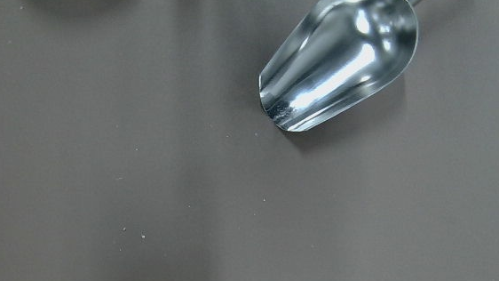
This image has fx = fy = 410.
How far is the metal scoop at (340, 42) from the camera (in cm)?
36.1
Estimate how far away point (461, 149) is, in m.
0.377
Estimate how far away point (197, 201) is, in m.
0.384
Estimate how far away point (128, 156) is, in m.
0.391
